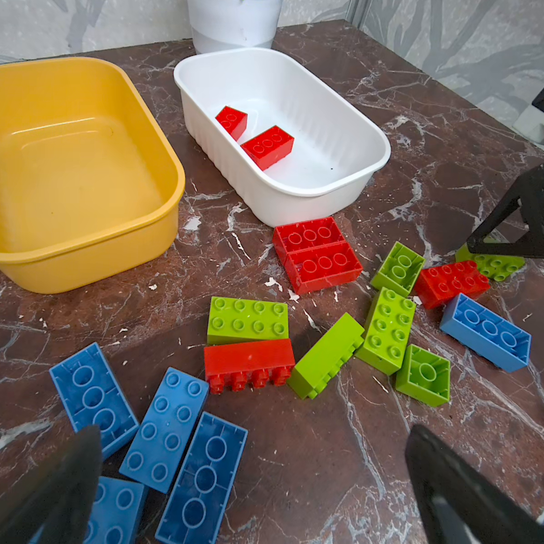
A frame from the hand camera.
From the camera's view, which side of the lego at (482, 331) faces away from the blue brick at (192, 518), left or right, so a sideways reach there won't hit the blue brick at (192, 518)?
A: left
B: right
B: right

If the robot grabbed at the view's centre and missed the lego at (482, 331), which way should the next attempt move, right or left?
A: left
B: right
B: right

